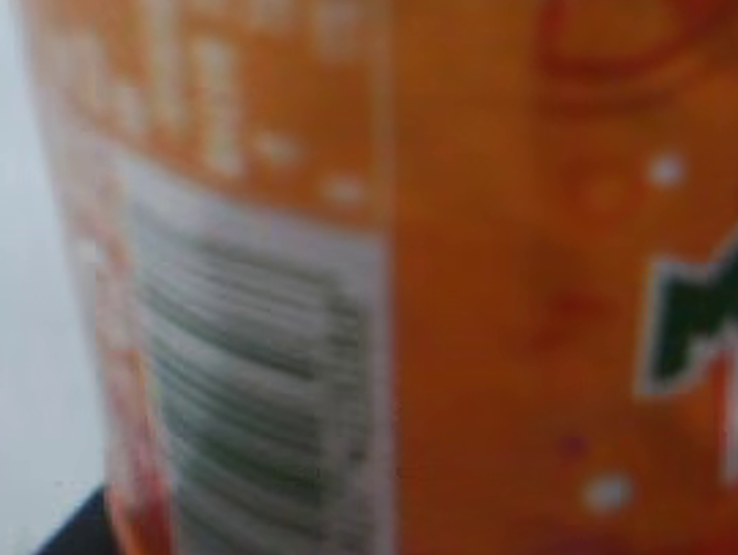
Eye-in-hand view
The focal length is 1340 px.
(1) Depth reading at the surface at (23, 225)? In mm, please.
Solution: 310mm.
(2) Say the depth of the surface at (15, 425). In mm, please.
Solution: 259mm.
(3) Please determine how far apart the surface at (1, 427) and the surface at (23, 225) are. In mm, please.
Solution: 66mm.
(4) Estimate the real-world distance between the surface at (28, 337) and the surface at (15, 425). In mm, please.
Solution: 25mm.
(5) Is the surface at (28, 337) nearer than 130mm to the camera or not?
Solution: No.
